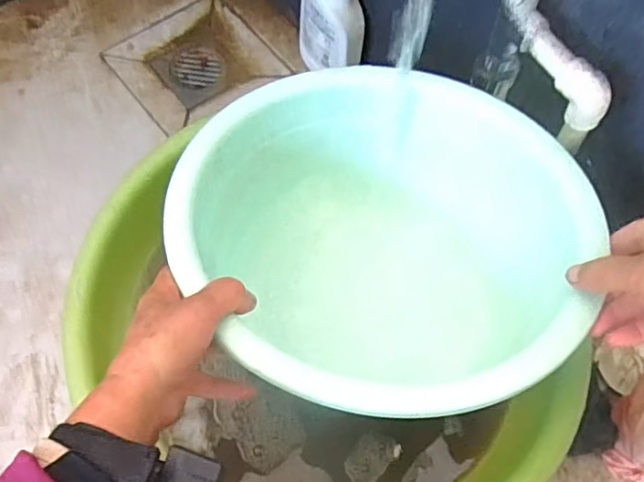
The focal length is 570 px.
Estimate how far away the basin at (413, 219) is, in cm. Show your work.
Endpoints: (164, 241), (610, 241)
Actual span ≈ 35.9 cm
Span in pixels = 610 − 164 = 446 px
Distance = focal length × actual span / span in pixels = 570 × 35.9 / 446 = 45.9 cm
